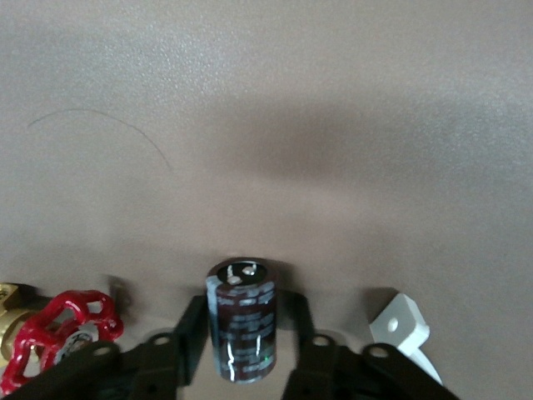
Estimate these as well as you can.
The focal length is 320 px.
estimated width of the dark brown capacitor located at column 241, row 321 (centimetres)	2.8
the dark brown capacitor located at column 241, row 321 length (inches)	2.1
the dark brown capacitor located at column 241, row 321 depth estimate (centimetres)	12.8
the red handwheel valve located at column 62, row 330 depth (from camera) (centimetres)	12.9
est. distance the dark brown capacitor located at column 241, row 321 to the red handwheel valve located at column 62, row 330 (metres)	0.072
